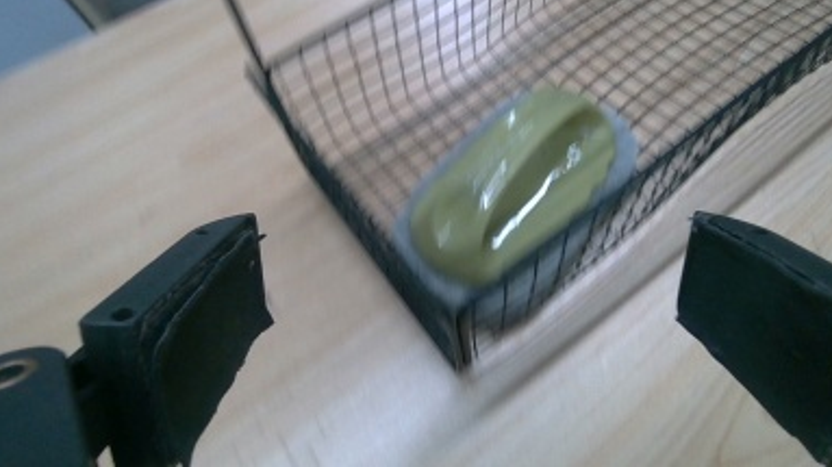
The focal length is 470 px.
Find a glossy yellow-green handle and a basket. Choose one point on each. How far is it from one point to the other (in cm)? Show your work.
Glossy yellow-green handle: pixel (515, 185), depth: about 20.3 cm
Basket: pixel (678, 31), depth: about 29.5 cm
Difference in the image plane: about 15.9 cm
Depth difference = 29.5 - 20.3 = 9.2 cm
Distance = sqrt(difference in the image plane^2 + depth difference^2) = sqrt(15.9^2 + 9.2^2) = 18.4 cm
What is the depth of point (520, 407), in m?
0.20
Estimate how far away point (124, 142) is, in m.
0.31
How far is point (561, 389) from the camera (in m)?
0.20
